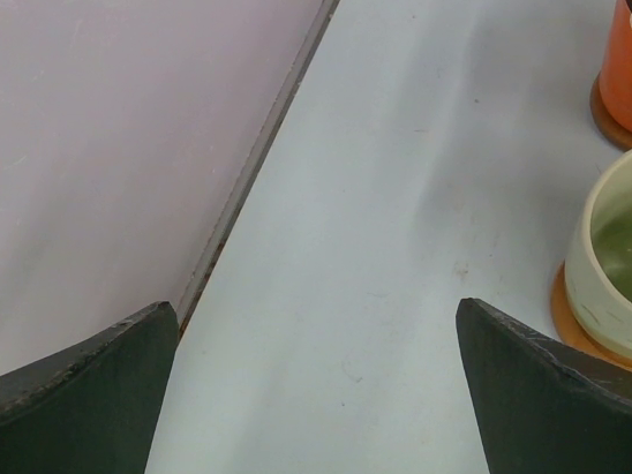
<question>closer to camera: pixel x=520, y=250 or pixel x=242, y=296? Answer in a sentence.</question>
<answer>Of pixel x=242, y=296 and pixel x=520, y=250, the one nearer the lens is pixel x=520, y=250.</answer>
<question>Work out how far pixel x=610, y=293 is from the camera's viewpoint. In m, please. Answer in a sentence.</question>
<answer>Looking through the camera, pixel x=610, y=293 is about 0.188 m away.</answer>
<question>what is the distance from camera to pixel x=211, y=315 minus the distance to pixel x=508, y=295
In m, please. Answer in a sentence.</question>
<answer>Along the optical axis, pixel x=211, y=315 lies beyond pixel x=508, y=295 by 0.057 m.</answer>
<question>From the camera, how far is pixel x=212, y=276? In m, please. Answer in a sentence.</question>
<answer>By my estimate, pixel x=212, y=276 is 0.362 m from the camera.</answer>
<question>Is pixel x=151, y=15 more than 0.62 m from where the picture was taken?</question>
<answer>No.</answer>
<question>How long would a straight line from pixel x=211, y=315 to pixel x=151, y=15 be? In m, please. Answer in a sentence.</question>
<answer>The vector from pixel x=211, y=315 to pixel x=151, y=15 has a length of 0.203 m.</answer>
